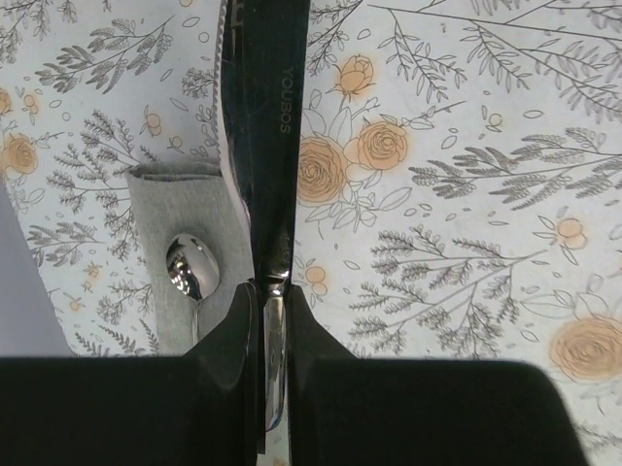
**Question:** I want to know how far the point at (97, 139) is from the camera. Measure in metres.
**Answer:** 0.272 metres

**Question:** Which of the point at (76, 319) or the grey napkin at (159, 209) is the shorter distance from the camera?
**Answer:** The grey napkin at (159, 209)

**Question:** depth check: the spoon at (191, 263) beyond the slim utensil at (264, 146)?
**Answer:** Yep

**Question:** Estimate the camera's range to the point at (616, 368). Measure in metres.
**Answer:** 0.236 metres

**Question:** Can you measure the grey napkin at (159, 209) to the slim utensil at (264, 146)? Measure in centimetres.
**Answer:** 15.0 centimetres

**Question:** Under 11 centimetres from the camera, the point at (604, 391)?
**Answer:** Nope

